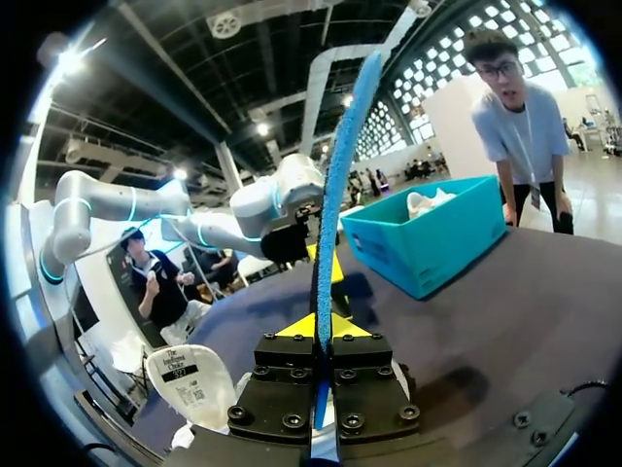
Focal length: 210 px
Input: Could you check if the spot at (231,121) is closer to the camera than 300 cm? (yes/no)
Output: no
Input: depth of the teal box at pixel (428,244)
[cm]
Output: 29.8 cm from the camera.
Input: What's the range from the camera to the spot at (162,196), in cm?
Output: The depth is 47.9 cm.
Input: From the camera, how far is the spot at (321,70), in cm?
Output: Somewhere near 376.9 cm.
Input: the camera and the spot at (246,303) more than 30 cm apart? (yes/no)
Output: yes
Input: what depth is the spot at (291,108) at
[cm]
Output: About 524.3 cm.
